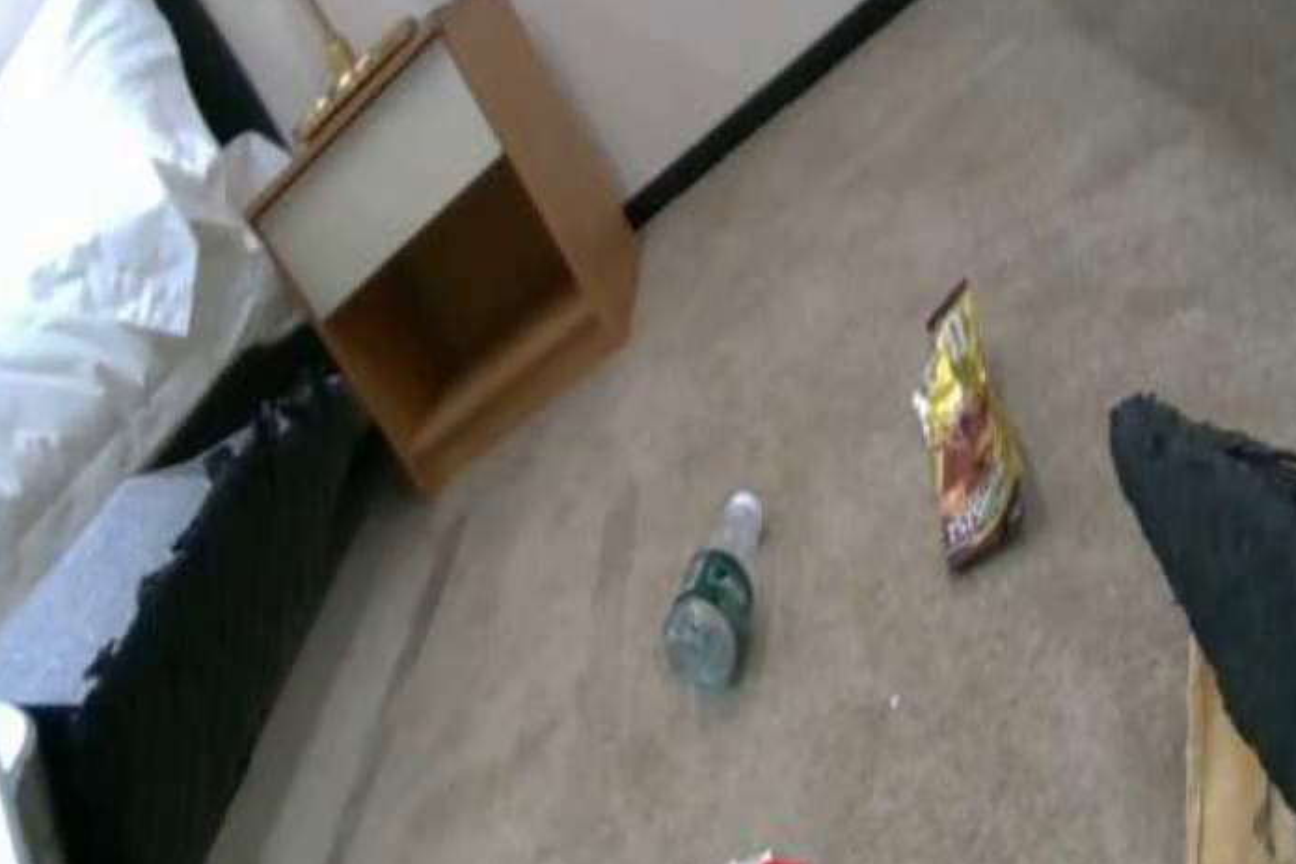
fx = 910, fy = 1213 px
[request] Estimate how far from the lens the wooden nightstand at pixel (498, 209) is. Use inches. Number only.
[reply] 64.7
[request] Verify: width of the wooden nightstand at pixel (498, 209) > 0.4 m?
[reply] Yes
